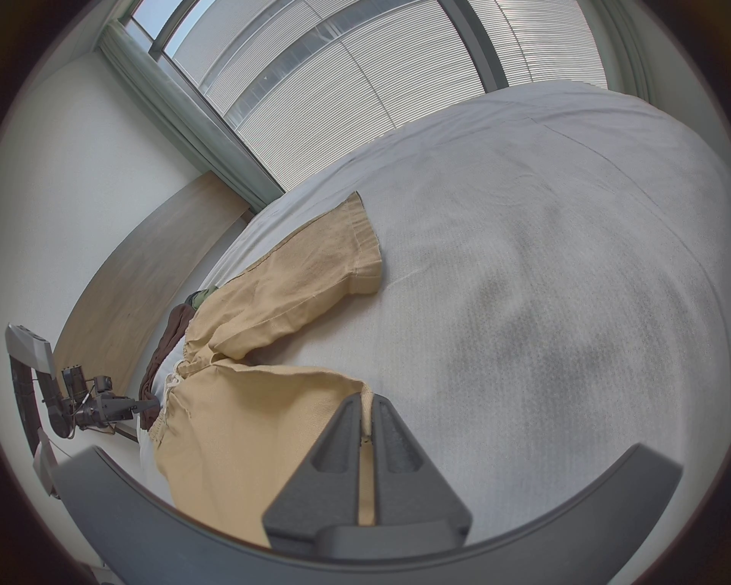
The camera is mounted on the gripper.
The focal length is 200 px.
The distance from the camera to the point at (247, 169) is 968 millimeters.
The segment joining the point at (474, 407) and the point at (355, 131) has a length of 1203 millimeters.
Comparing how far the point at (355, 131) and the point at (352, 423) are from the camera, the nearer is the point at (352, 423).
